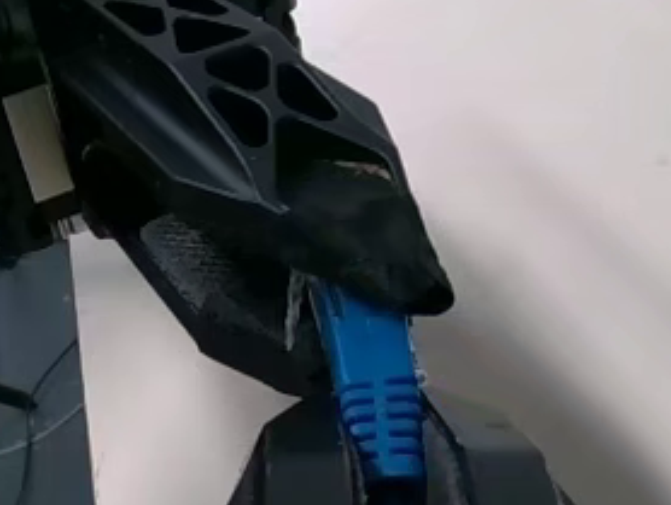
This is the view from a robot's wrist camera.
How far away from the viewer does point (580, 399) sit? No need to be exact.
8 in
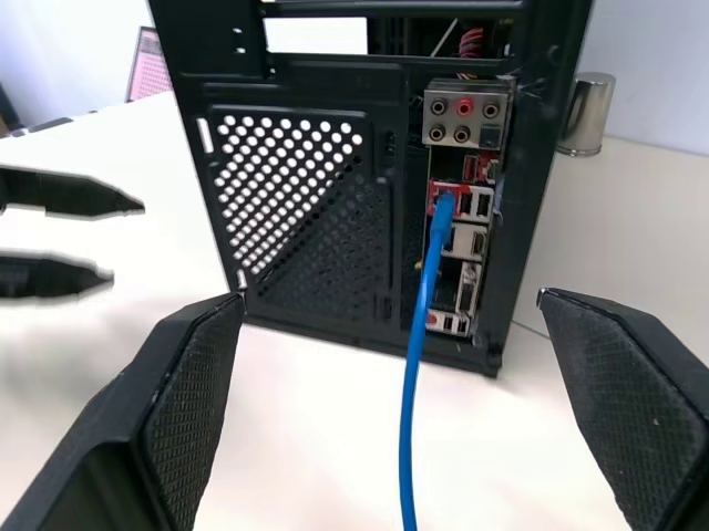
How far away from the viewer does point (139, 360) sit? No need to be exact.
3 in
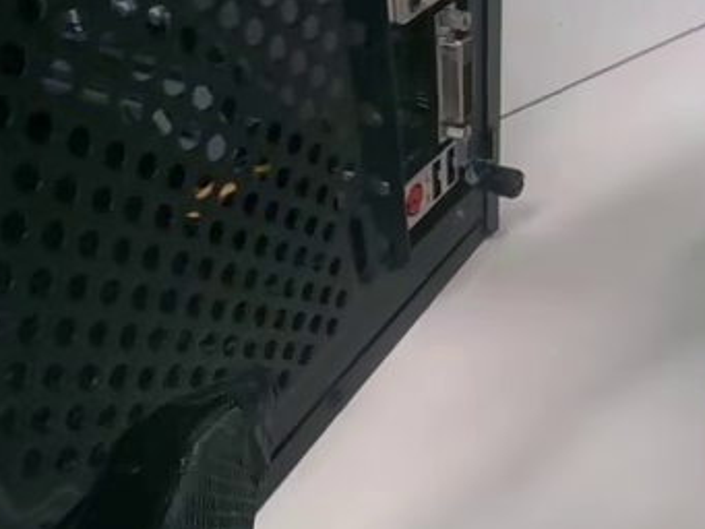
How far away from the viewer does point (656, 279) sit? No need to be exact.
10 in
